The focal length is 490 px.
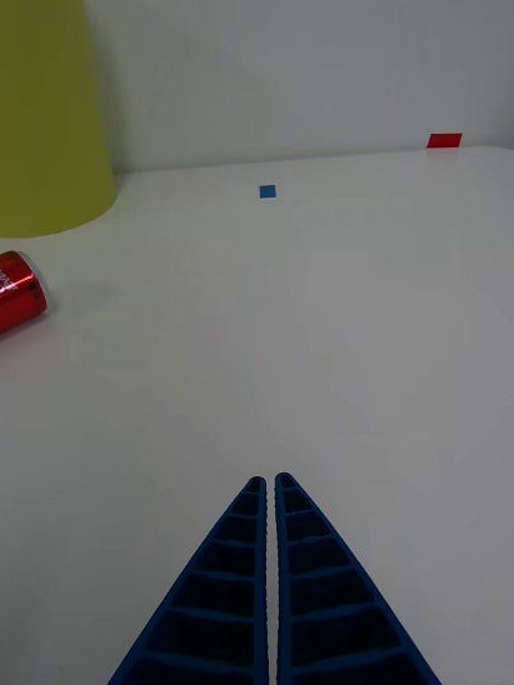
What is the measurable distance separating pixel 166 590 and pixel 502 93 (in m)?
0.691

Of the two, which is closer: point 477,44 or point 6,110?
point 6,110

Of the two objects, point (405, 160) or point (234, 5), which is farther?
point (405, 160)

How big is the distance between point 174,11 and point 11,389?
462mm

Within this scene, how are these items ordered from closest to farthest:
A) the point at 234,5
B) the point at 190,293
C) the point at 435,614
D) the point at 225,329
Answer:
the point at 435,614 < the point at 225,329 < the point at 190,293 < the point at 234,5

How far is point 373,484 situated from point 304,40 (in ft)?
1.754

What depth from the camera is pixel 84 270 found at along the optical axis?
0.455 m

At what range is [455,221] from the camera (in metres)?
0.488

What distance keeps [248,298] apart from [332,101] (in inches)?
14.19

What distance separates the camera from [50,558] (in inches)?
9.22

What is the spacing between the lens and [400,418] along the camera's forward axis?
11.39 inches

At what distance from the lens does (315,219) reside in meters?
0.510

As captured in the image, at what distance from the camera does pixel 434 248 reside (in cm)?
44.9

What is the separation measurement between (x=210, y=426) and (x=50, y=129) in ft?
1.133

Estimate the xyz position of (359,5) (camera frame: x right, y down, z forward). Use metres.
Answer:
(0.117, -0.383, 0.555)

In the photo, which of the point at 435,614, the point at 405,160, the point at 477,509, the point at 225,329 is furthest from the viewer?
the point at 405,160

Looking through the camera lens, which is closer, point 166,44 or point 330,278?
point 330,278

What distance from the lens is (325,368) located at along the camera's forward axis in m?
0.328

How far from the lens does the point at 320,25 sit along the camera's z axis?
0.566m

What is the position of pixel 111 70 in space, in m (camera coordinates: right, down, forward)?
(-0.171, -0.321, 0.584)

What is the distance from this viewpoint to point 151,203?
570 mm

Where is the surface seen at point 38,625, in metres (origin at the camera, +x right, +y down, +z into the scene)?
(-0.094, 0.122, 0.209)

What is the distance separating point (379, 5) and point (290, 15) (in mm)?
102
